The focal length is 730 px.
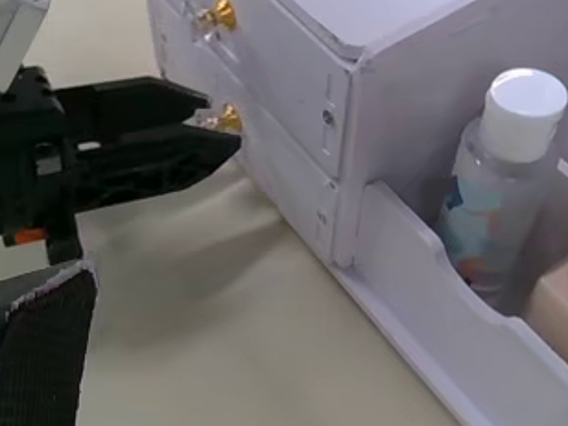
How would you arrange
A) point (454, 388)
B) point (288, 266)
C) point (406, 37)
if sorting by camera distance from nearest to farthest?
point (406, 37) < point (454, 388) < point (288, 266)

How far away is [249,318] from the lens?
0.971 ft

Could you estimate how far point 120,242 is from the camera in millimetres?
317

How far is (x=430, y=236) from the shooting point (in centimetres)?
24.2

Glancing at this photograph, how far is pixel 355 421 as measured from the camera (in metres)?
0.27

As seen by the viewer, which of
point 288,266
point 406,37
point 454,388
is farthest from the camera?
point 288,266

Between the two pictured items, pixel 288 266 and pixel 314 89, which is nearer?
pixel 314 89

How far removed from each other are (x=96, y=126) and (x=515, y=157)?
6.20 inches

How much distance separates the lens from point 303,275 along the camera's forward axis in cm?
31.0

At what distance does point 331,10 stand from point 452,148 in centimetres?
7.6

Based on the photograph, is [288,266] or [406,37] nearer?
[406,37]

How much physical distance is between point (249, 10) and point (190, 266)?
0.11 metres

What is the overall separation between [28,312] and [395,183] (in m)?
0.20

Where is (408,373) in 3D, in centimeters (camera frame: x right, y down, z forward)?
(4.8, 6.2, 28.2)

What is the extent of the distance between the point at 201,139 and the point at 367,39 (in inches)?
3.64

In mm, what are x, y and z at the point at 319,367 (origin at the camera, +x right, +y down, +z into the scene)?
(14, 60, 283)

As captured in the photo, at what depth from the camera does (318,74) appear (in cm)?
23.5

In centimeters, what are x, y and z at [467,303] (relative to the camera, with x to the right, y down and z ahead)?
(5.9, 2.9, 23.4)

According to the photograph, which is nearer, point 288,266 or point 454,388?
point 454,388

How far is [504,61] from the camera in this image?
0.831ft

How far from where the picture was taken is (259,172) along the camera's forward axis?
0.32 meters

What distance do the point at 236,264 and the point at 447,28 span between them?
0.14 m

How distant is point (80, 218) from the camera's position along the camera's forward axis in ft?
1.06
